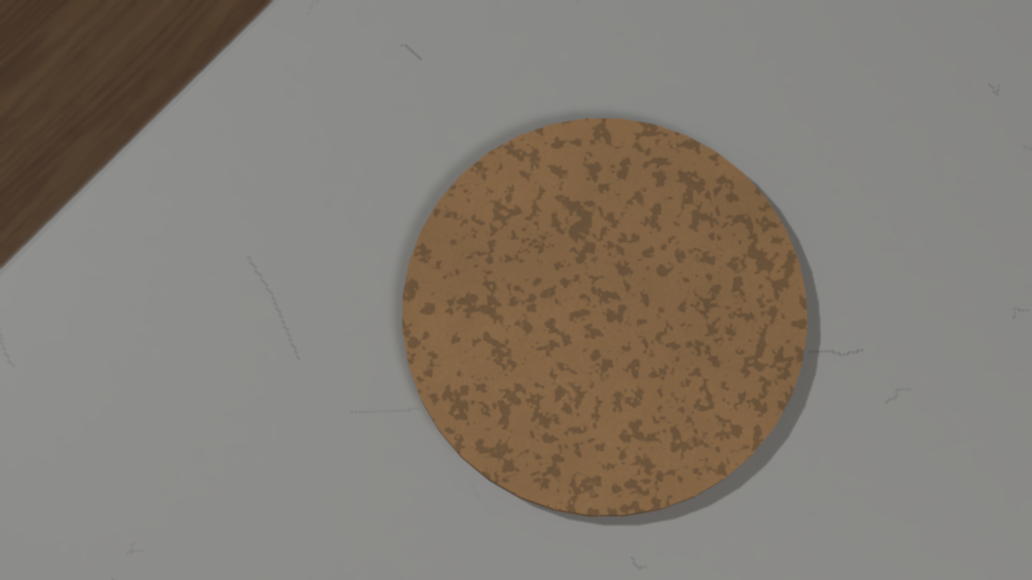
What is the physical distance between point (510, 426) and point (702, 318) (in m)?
0.051

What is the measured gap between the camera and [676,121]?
18.52 inches

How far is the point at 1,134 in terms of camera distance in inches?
55.65

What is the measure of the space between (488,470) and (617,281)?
5.3 centimetres

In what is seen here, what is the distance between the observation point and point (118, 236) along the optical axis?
464 millimetres

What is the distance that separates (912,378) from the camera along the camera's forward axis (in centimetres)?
45.8

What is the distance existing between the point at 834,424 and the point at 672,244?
2.22 inches

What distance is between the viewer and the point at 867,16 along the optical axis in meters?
0.476

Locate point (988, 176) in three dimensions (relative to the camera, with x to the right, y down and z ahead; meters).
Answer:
(0.113, -0.027, 0.468)

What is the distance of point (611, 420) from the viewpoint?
1.481ft

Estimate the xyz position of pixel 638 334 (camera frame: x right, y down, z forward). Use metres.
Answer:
(0.029, 0.010, 0.456)

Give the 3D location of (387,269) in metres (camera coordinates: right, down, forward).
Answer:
(-0.030, -0.005, 0.463)

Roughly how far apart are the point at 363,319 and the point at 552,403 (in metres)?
0.049

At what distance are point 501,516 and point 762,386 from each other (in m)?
0.067

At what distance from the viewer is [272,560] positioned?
0.448 meters

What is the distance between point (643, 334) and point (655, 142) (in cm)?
4.7

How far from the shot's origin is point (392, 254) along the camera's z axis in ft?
1.520

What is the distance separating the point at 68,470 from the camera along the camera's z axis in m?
0.452
